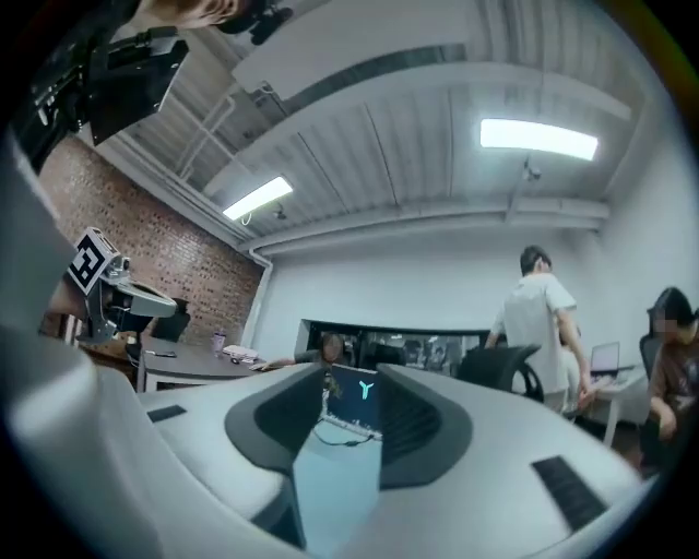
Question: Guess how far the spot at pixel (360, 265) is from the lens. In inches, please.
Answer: 89.1

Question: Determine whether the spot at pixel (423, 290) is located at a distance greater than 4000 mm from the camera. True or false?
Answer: False

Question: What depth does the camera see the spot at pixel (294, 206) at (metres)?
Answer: 2.162

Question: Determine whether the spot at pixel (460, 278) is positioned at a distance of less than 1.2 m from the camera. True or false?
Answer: False

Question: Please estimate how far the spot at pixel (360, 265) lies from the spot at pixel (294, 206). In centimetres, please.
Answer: 126.3

